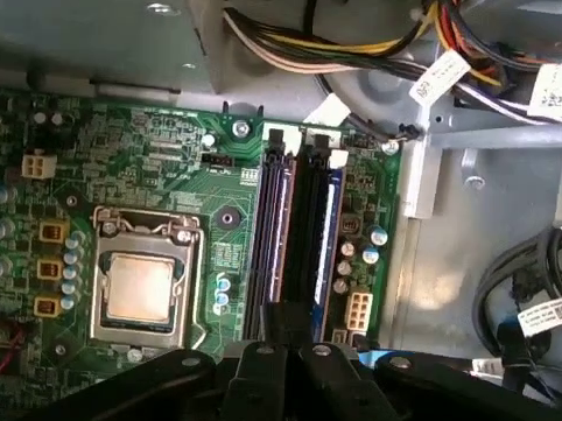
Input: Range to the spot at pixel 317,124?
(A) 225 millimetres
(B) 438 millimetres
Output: (A)
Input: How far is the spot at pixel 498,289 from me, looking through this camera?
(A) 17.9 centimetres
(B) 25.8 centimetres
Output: (B)
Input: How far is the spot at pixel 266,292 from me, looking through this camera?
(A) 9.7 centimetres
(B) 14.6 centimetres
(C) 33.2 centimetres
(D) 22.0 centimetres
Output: (D)
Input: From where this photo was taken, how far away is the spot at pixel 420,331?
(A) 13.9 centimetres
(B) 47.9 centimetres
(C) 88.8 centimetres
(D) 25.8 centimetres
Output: (D)
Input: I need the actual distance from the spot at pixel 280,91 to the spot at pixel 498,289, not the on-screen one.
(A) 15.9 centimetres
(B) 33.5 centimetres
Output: (A)
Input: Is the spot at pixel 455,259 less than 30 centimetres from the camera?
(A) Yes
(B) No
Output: (A)
